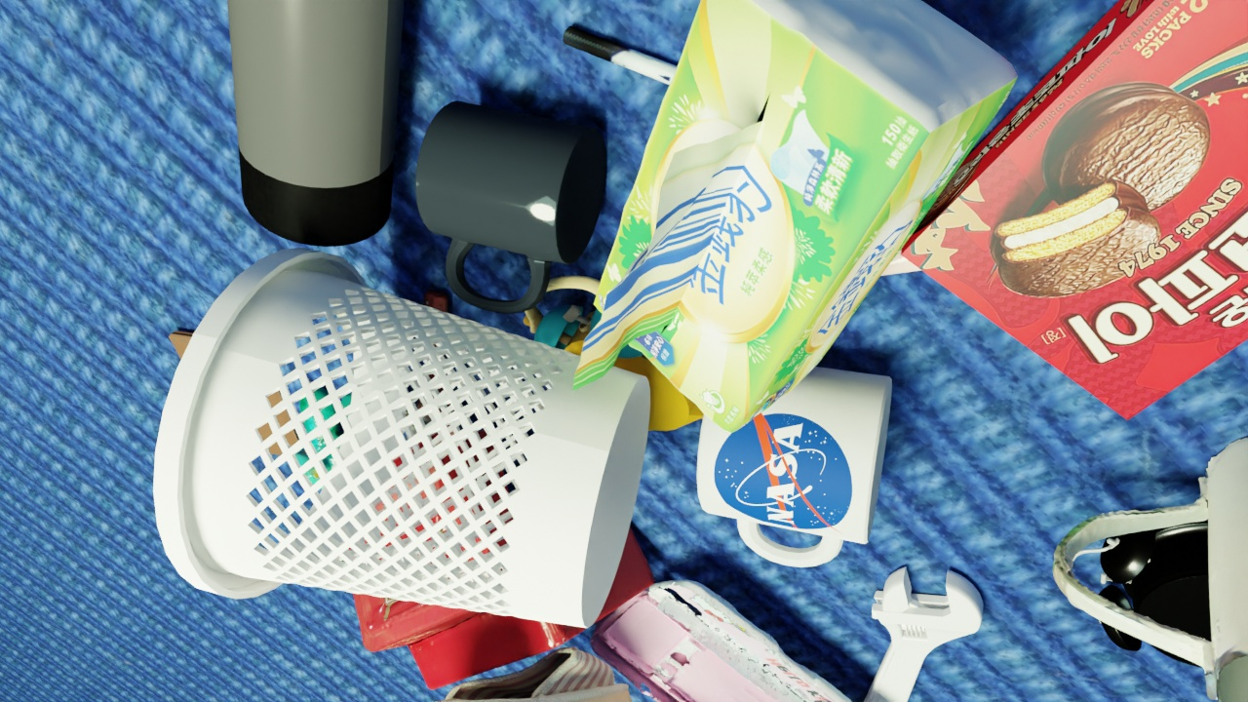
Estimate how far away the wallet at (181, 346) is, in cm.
73.4
